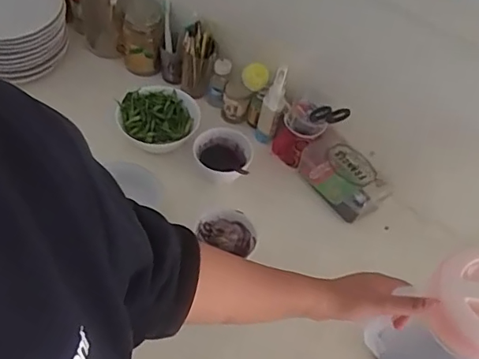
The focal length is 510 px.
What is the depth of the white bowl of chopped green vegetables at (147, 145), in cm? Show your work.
Endpoints: (115, 119), (200, 119)
True size: about 15.4 cm
Size in pixels = 200 - 115 = 85 px
Distance from the camera = focal length * true size / size in pixels = 510 * 15.4 / 85 = 92.4 cm
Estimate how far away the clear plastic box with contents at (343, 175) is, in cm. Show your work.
Endpoints: (309, 143), (375, 210)
True size: about 16.0 cm
Size in pixels = sqrt((375 - 309)^2 + (210 - 143)^2) = 94 px
Distance from the camera = focal length * true size / size in pixels = 510 * 16.0 / 94 = 86.8 cm
